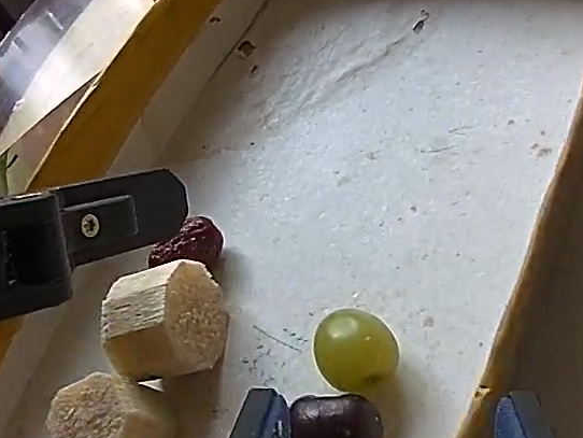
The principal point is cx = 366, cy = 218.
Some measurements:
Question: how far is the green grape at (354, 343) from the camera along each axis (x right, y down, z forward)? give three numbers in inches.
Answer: (-0.3, 1.2, 7.4)

